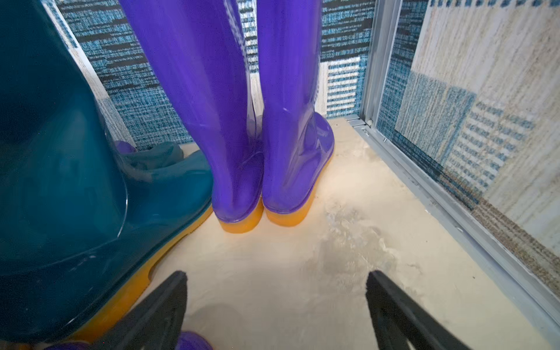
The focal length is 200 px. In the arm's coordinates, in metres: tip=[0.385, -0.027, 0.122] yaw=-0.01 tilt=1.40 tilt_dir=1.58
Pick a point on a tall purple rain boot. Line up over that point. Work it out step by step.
Tall purple rain boot: pixel (189, 34)
Where the gripper would land: below the image
Gap right in the image ≈ -0.040 m
Gap up in the image ≈ 0.082 m
Image right, in the arm's axes = (cos(yaw), sin(yaw)) = (cos(-0.01), sin(-0.01)) = (1.000, -0.010)
Image up, in the arm's axes = (-sin(yaw), cos(yaw)) = (0.010, 1.000)
Move = gap right × image right + gap up × image up = -0.040 × (1.000, -0.010) + 0.082 × (0.010, 1.000) = (-0.039, 0.082) m
Goal = tip + move = (0.385, -0.027) + (-0.039, 0.082) = (0.346, 0.055) m
Length of the move = √((-0.039)² + 0.082²) = 0.091 m
Lined up already (within 0.02 m)? 0.091 ≥ 0.02, so no
